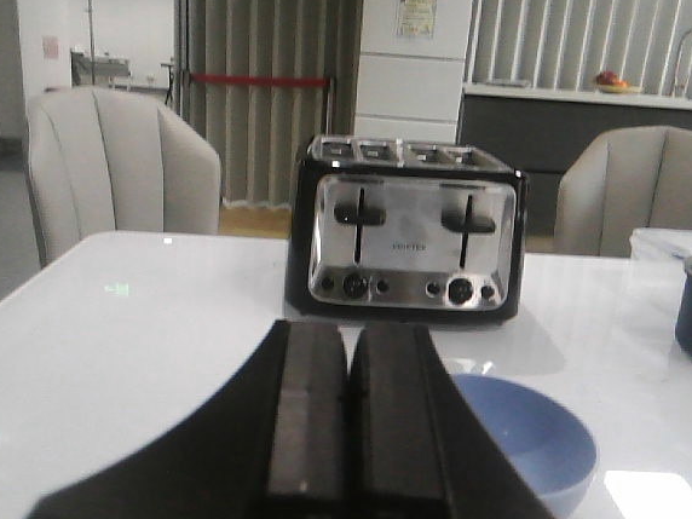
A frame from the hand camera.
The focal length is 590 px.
Along the camera's viewing axis, the point at (x=376, y=312) is 64.2cm out.
A string stretched from the point at (x=293, y=223) to the point at (x=505, y=298) would measure 24.3cm.
The image puts the point at (x=293, y=223) at a depth of 63.2cm.
The point at (x=251, y=382) has a depth from the camera of 9.3cm.
Looking at the point at (x=505, y=298) and the point at (x=42, y=467), what sits nearer the lens is the point at (x=42, y=467).
From the viewpoint of this photo, the point at (x=350, y=450) is 8.1cm away.
